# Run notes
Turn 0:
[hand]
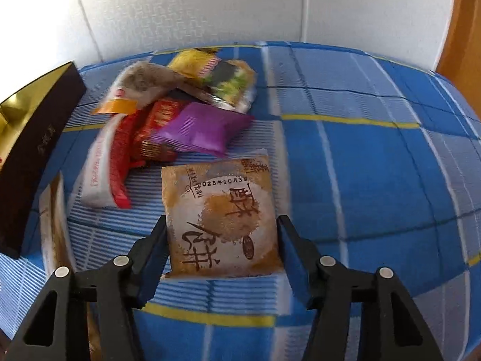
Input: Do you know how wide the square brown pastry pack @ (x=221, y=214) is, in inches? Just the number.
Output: 2
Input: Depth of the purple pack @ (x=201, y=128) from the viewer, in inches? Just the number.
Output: 5
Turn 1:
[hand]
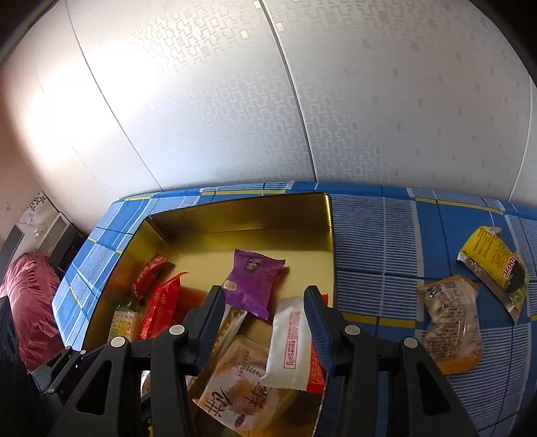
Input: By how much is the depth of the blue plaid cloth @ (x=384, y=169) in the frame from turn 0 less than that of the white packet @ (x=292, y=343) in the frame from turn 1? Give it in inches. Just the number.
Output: 1
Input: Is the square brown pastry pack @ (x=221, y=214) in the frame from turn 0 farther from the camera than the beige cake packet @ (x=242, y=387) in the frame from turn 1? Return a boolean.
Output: False
